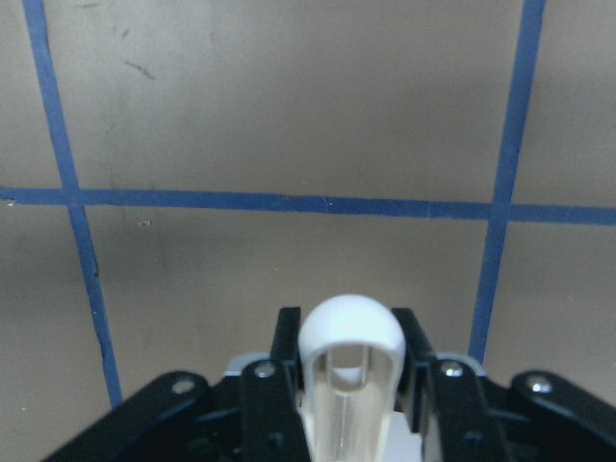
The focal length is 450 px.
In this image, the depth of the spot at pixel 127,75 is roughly 0.228 m.
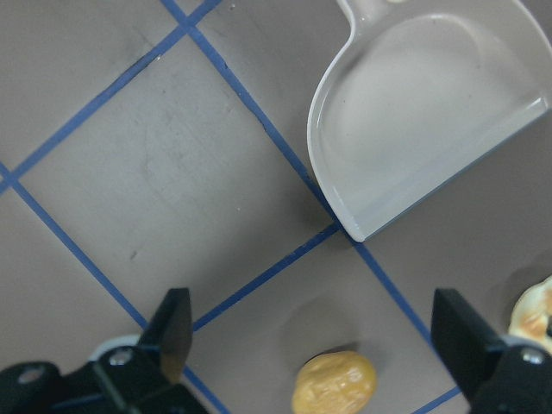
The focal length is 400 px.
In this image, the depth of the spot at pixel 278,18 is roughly 0.374 m.
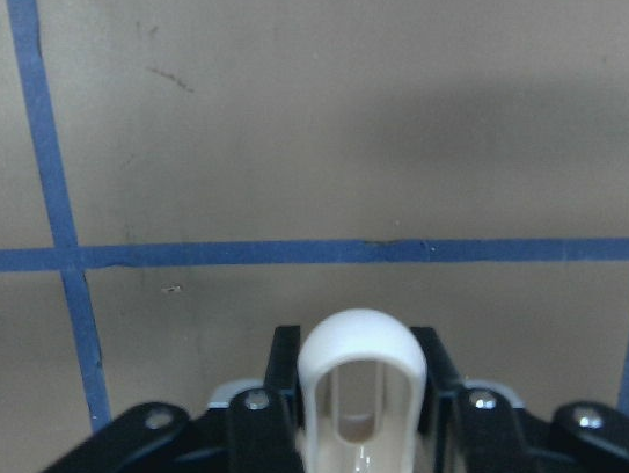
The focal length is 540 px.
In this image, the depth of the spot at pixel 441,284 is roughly 0.217 m.
